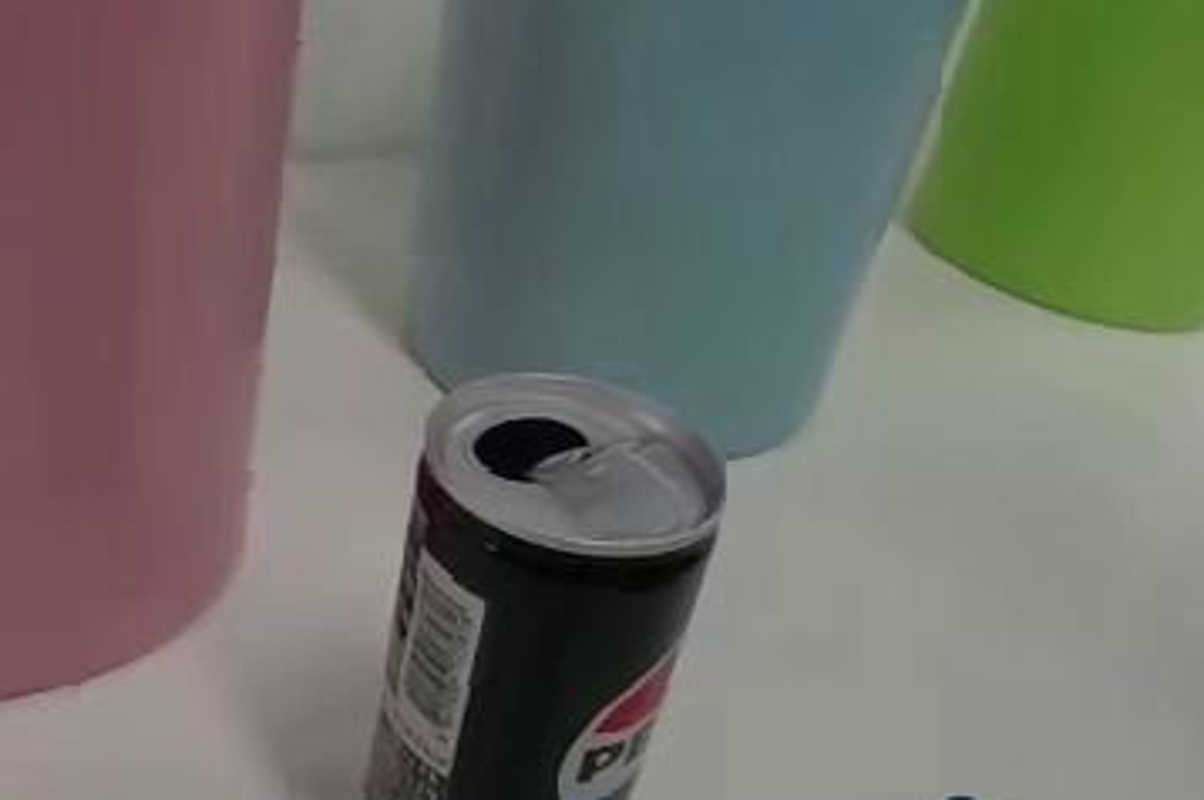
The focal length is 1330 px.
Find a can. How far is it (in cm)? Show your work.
Location: (533, 663)
Edges: (388, 642), (662, 696)
Size in pixels = √((662 − 388)² + (696 − 642)²) = 279 px
Actual size ≈ 4.9 cm
Distance from the camera = focal length × actual size ÷ size in pixels = 1330 × 4.9 ÷ 279 = 23.4 cm
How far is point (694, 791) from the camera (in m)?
0.303
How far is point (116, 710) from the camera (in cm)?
30.4
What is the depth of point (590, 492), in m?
0.219
